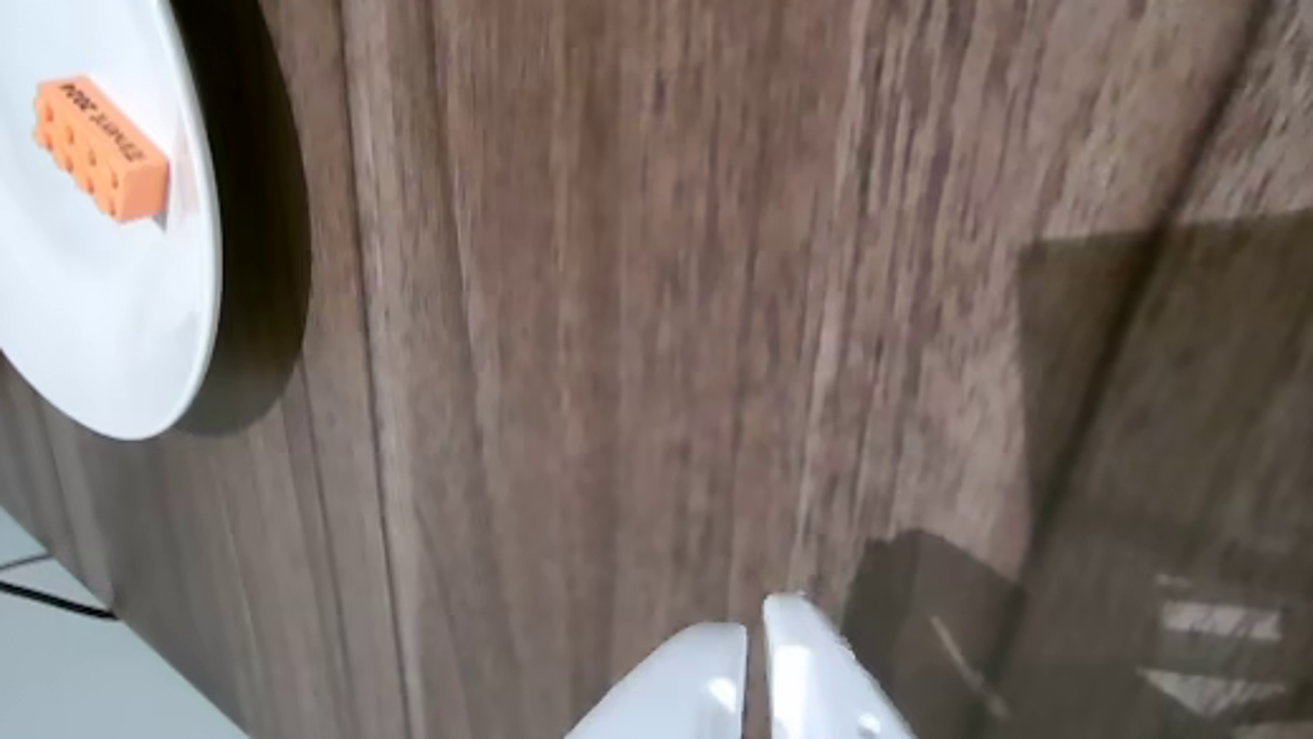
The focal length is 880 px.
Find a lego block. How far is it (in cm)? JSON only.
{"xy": [102, 145], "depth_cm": 20.9}
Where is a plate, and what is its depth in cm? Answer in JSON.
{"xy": [59, 330], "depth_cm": 27.3}
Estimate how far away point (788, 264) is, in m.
0.129
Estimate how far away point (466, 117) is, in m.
0.160
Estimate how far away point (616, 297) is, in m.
0.152
